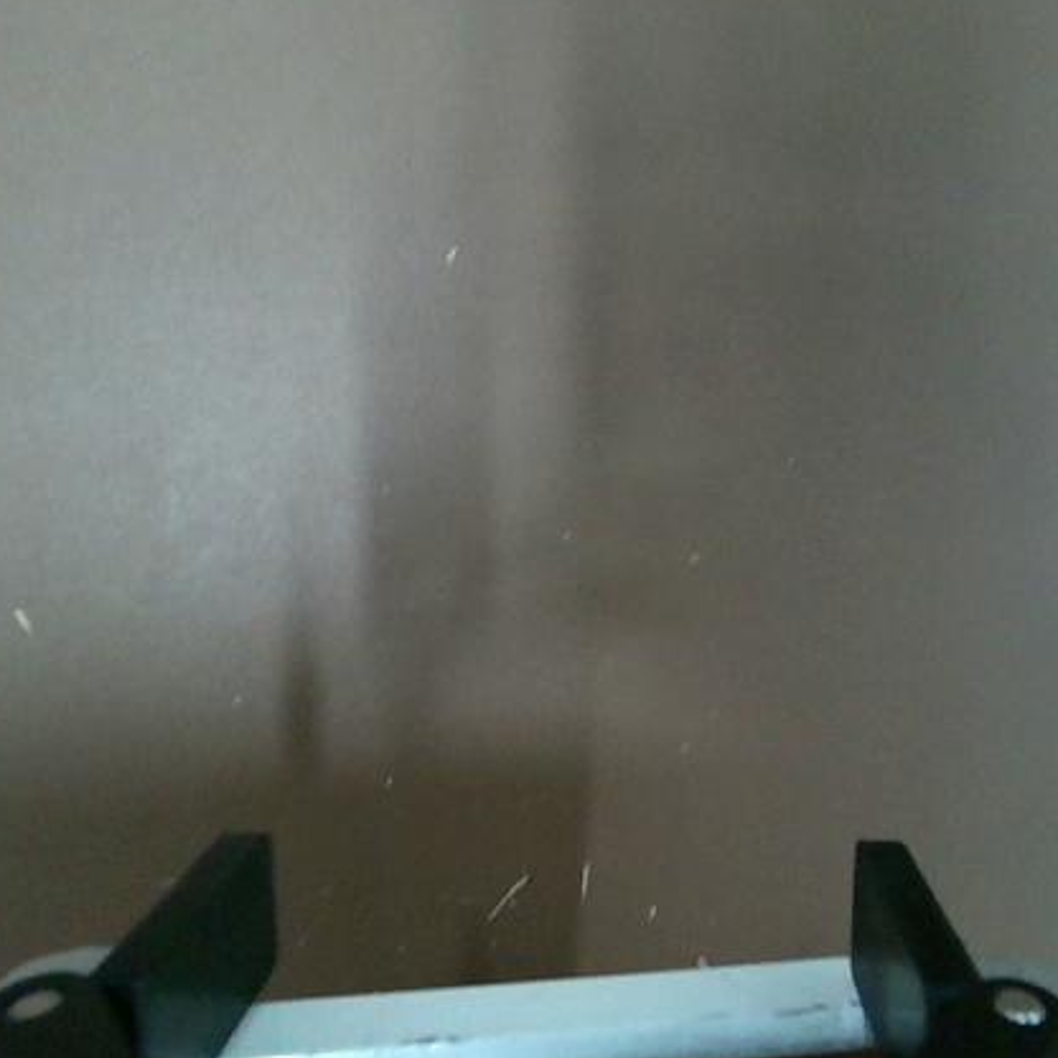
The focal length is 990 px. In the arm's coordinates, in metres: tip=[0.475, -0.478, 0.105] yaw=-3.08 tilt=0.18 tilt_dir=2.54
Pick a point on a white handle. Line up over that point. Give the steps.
White handle: pixel (565, 1028)
Going straight down, the gripper lands at: (530, 655)
Gap right in the image ≈ -0.002 m
Gap up in the image ≈ -0.007 m
Image right, in the arm's axes = (cos(yaw), sin(yaw)) = (cos(-3.08), sin(-3.08)) = (-0.998, -0.062)
Image up, in the arm's axes = (-sin(yaw), cos(yaw)) = (0.062, -0.998)
Move = gap right · image right + gap up · image up = -0.002 · (-0.998, -0.062) + (-0.007) · (0.062, -0.998) = (0.002, 0.007) m
Target = tip + move = (0.475, -0.478) + (0.002, 0.007) = (0.477, -0.471) m
Distance to move = √(0.002² + 0.007²) = 0.007 m
Already lined up (within 0.02 m)? 0.007 < 0.02, so yes
